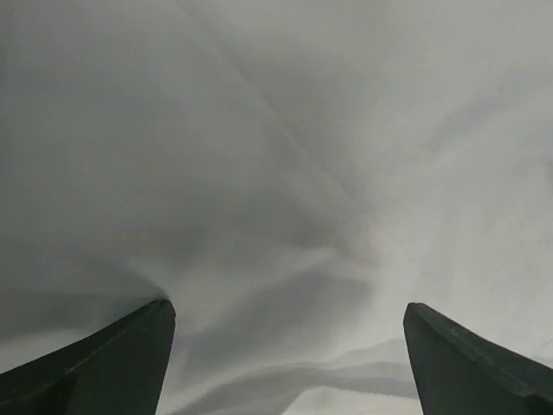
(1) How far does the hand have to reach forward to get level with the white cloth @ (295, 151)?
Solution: 1.0 inches.
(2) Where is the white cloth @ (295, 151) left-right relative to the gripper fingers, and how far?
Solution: Right: 0.1 inches.
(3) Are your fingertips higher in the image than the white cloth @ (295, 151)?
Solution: No.
